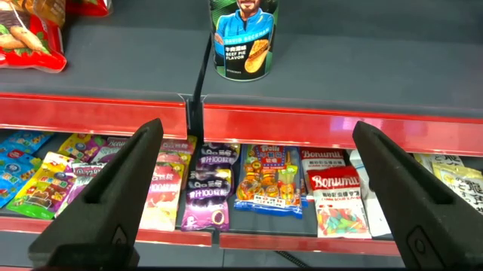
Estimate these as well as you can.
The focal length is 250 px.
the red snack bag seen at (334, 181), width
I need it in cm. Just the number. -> 11.0
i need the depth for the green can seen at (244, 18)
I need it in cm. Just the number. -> 21.3
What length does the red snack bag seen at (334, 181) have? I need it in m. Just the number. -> 0.166
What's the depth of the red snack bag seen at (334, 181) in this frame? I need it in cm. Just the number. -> 60.4
